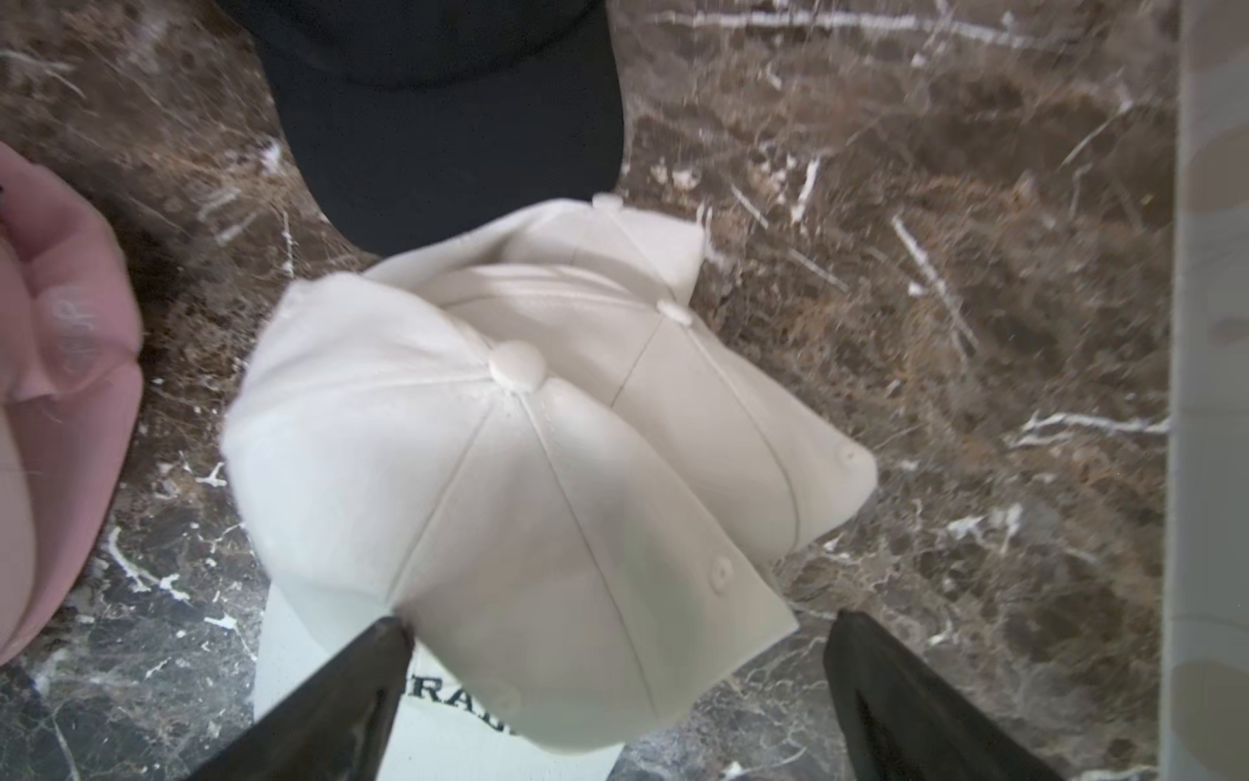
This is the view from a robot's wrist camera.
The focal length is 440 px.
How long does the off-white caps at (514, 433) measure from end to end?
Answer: The object referred to as the off-white caps at (514, 433) is roughly 149 mm long.
